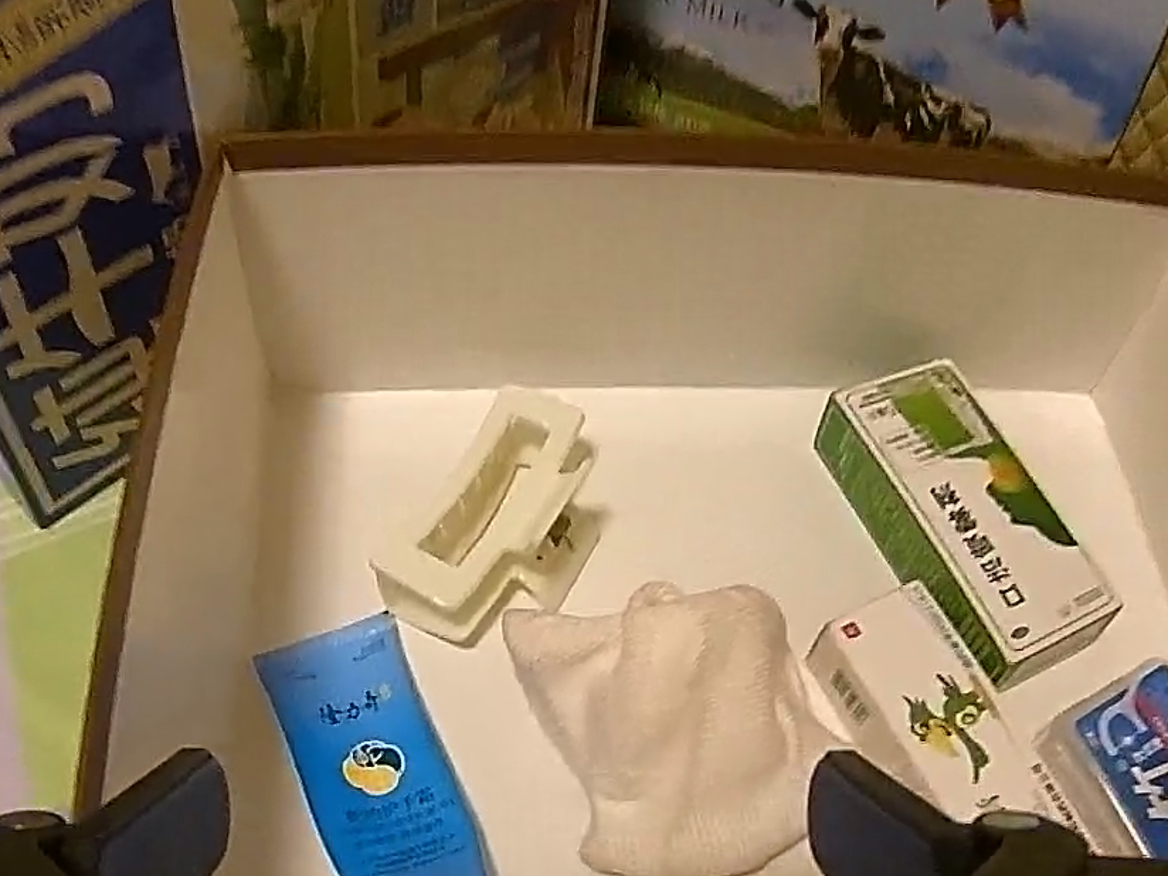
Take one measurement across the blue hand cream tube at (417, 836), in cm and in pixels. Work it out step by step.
True size ≈ 4.1 cm
Opposite edges: (337, 869), (473, 815)
Size in pixels = √((473 − 337)² + (869 − 815)²) = 146 px
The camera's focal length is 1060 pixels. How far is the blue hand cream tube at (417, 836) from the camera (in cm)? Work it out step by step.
Distance = focal length × true size / size in pixels = 1060 × 4.1 / 146 = 29.8 cm
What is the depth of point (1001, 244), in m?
0.335
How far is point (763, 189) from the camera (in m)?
0.317
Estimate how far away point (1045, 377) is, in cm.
39.4
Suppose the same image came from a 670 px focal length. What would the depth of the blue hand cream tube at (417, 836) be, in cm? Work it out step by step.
Distance = focal length × true size / size in pixels = 670 × 4.1 / 146 = 18.8 cm
